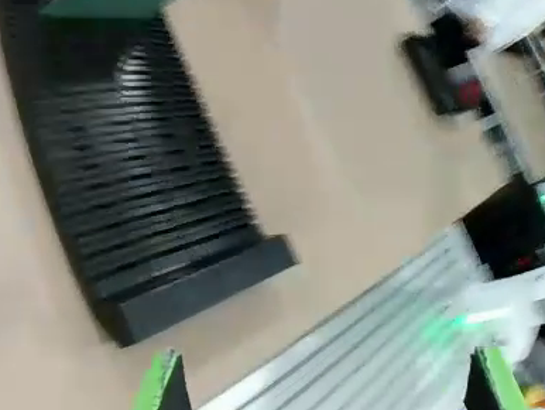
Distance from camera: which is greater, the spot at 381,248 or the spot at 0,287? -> spot at 381,248
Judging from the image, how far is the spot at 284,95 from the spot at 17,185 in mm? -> 367
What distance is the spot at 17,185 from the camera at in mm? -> 326
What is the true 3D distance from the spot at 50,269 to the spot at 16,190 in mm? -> 59
